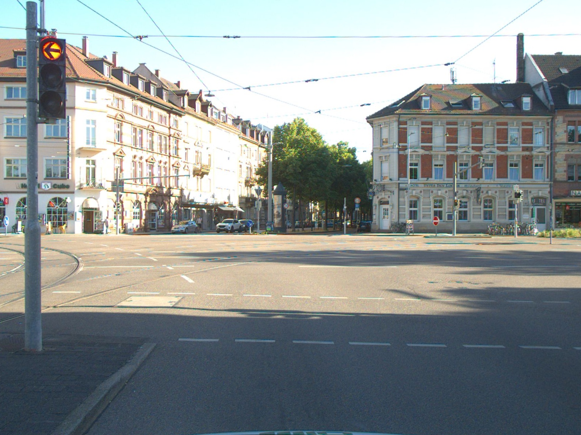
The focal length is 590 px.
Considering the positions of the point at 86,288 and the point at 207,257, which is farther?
the point at 207,257

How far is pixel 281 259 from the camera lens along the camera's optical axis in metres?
19.0

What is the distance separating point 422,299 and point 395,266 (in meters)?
6.65

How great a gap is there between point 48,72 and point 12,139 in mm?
56268

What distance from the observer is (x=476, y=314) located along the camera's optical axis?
30.8ft

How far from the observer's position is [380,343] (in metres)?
7.09

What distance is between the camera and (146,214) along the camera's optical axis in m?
67.0

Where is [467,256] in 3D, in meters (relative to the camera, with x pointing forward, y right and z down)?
(21.21, 6.36, 1.34)

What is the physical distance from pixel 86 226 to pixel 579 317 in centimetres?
5600

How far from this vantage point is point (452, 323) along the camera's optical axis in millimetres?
8497

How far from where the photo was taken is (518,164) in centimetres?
5887

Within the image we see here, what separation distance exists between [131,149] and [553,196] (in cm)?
4403

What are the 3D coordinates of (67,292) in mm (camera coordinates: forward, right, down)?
(10555, -4050, 1305)

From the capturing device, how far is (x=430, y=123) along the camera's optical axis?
58.3 meters

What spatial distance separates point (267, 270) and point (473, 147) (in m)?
47.9

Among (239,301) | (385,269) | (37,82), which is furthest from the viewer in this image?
(385,269)

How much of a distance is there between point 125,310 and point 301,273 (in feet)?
21.9

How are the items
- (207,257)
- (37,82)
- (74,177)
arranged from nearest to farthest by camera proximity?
(37,82), (207,257), (74,177)

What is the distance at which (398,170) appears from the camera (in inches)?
2291

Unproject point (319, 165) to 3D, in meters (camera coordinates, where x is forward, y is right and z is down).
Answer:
(70.30, 3.44, -5.93)

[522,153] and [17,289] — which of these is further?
[522,153]

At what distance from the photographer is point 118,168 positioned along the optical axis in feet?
189

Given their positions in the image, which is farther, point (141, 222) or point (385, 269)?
point (141, 222)
